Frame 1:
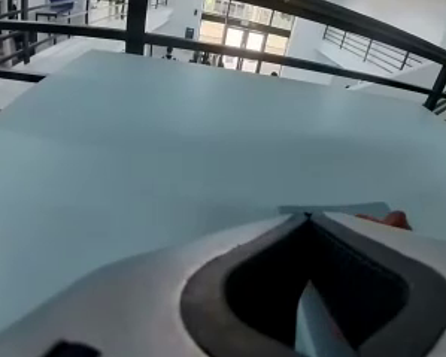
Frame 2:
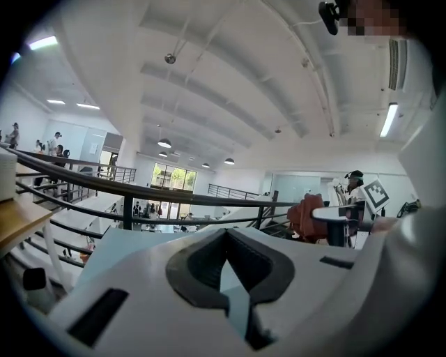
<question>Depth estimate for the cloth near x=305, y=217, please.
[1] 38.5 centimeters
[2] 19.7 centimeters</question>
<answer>[2]</answer>
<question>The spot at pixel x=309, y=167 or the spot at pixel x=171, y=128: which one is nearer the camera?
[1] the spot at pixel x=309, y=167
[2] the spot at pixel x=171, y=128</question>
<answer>[1]</answer>
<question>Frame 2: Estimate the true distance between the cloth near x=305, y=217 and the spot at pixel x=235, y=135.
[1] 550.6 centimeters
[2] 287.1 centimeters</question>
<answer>[1]</answer>
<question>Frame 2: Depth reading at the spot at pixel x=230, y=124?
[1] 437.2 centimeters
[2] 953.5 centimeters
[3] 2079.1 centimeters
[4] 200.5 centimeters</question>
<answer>[1]</answer>
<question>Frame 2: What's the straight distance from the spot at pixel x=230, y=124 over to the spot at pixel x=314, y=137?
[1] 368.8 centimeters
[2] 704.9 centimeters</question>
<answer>[1]</answer>
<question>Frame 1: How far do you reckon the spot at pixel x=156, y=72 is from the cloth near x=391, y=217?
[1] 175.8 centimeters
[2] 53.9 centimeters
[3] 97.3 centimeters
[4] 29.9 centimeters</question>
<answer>[2]</answer>
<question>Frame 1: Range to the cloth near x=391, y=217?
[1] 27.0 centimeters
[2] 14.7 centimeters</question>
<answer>[2]</answer>
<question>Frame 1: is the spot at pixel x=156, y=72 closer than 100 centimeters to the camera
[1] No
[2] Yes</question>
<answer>[2]</answer>
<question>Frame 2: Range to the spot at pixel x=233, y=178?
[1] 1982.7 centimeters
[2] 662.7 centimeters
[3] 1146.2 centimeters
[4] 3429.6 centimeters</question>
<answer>[2]</answer>
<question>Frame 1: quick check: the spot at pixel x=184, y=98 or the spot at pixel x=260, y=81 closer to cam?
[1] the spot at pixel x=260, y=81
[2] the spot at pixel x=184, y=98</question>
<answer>[2]</answer>
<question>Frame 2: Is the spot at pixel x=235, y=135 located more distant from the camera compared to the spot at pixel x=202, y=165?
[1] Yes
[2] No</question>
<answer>[2]</answer>
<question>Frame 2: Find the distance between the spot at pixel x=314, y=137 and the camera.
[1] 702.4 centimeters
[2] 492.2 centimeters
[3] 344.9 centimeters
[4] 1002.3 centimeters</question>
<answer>[3]</answer>
